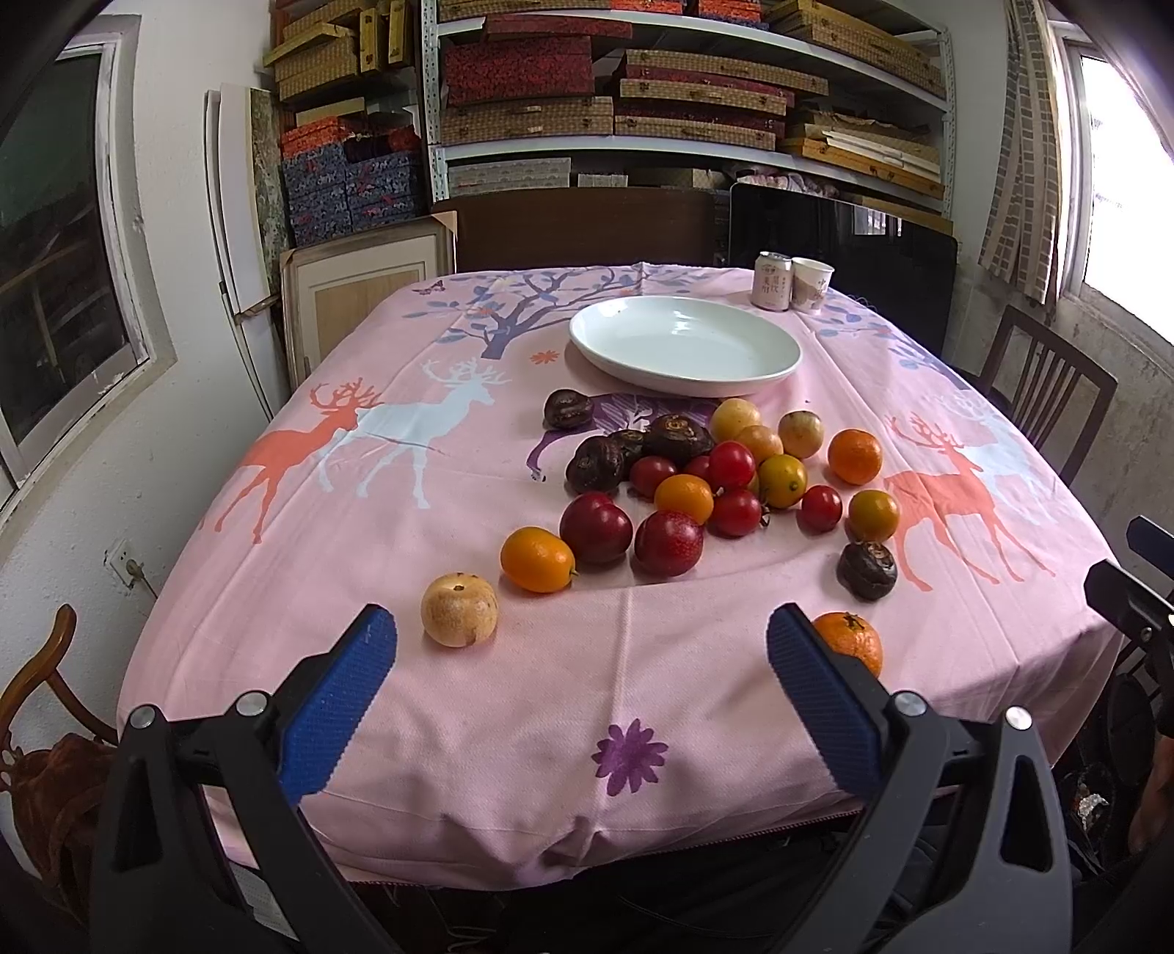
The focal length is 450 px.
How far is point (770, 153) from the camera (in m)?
1.098
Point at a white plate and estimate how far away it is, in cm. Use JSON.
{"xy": [662, 343], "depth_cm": 50.6}
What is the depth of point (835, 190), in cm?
120.4
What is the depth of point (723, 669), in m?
0.189
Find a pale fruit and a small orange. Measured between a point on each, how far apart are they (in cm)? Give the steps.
Pale fruit: at (458, 607), depth: about 20.5 cm
Small orange: at (687, 494), depth: about 26.8 cm
Gap in the image plane: about 13.3 cm
Depth gap = 26.8 - 20.5 = 6.3 cm
Distance = sqrt(gap in the image plane^2 + depth gap^2) = sqrt(13.3^2 + 6.3^2) = 14.7 cm
